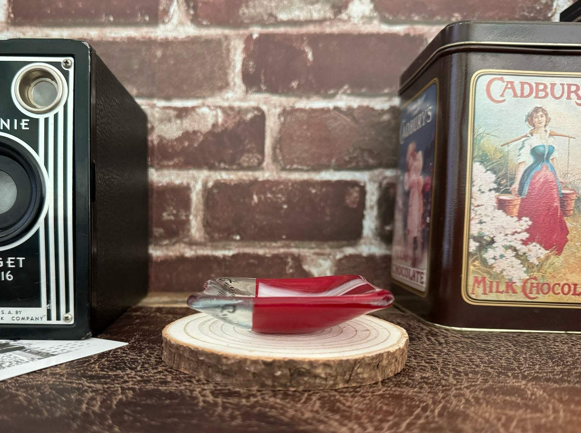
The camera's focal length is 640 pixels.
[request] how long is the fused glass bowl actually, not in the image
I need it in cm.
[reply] 9.2
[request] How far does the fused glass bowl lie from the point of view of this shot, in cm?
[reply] 28.2
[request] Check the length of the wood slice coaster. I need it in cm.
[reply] 10.5
